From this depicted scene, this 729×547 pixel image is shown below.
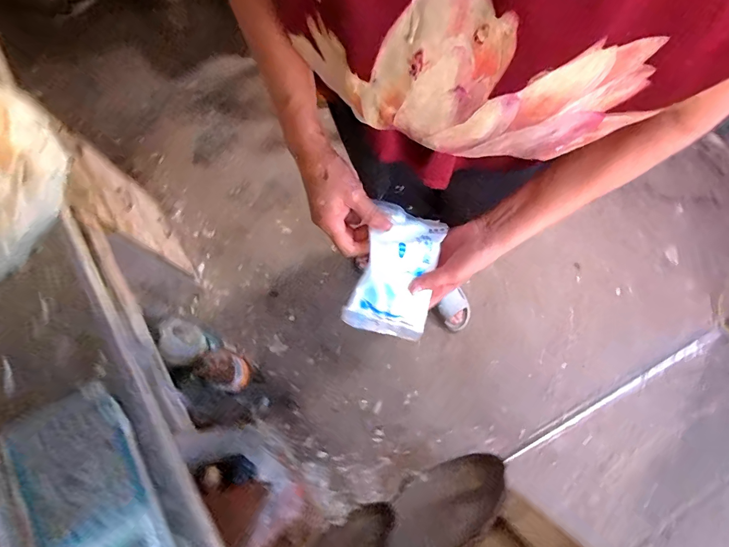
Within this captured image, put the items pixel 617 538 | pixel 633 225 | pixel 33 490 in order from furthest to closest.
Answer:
pixel 633 225, pixel 617 538, pixel 33 490

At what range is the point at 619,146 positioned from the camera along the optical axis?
1.295 feet

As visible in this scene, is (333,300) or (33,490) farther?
(333,300)

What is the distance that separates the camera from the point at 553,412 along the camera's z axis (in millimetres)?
1214

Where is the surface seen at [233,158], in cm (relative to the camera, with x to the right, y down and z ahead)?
(-51.1, -45.5, 160.0)

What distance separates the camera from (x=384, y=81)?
31.3cm

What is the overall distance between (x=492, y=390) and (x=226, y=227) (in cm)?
111.8

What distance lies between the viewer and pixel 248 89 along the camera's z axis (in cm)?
165.5

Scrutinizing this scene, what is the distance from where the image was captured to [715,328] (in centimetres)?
124.1

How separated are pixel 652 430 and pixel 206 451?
135.4 cm

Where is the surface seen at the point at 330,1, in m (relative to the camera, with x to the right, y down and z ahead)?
(-0.024, -0.193, 0.281)

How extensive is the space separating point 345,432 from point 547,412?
64.6 cm

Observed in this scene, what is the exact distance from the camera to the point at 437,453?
1.203 metres

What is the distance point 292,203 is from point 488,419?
103.6 cm

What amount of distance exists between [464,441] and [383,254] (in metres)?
0.977

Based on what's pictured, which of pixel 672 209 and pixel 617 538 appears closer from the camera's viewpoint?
pixel 617 538

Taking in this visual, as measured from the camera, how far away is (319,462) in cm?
122.8

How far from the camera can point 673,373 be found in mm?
1284

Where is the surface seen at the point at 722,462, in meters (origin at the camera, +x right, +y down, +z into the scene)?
(1.113, 0.588, 1.129)

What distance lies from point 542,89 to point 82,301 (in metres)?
0.696

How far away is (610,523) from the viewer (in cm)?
110.6

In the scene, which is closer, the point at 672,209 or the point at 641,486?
the point at 641,486

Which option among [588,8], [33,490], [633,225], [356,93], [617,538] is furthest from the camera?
[633,225]
